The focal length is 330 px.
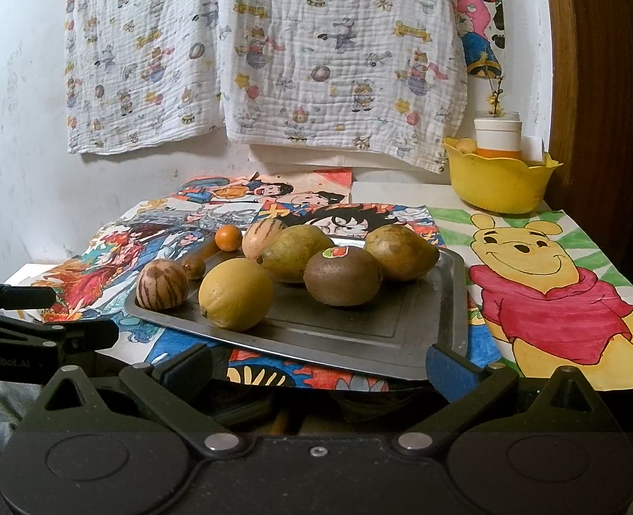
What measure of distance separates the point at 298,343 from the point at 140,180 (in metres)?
0.719

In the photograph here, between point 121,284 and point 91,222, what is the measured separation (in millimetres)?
685

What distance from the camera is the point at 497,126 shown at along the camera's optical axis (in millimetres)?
432

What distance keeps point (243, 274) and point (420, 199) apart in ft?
1.374

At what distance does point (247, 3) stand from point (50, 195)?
86.9cm

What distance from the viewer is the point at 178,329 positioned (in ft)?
0.804

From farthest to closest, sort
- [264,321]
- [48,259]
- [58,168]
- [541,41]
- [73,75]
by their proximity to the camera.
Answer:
[48,259], [58,168], [73,75], [541,41], [264,321]

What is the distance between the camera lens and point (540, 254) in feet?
1.188

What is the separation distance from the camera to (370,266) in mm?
262

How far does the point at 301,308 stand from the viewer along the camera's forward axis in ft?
0.945

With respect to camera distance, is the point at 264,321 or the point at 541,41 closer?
the point at 264,321

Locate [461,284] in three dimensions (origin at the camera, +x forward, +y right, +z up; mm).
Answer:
(273, 128, -23)

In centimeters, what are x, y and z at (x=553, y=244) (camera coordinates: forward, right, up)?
(37.9, 33.5, 2.2)

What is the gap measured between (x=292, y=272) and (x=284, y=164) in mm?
423

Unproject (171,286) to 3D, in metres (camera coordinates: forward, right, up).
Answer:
(0.279, -0.132, -0.026)

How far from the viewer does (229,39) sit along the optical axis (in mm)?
504

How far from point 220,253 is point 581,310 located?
1.379 ft

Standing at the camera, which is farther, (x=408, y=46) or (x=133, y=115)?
(x=133, y=115)

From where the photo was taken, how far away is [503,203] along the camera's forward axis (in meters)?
0.451

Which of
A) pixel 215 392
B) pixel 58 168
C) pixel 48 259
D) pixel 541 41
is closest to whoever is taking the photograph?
pixel 215 392

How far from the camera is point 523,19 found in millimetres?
434

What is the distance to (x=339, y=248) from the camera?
0.274m

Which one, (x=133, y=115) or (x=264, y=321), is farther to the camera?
(x=133, y=115)
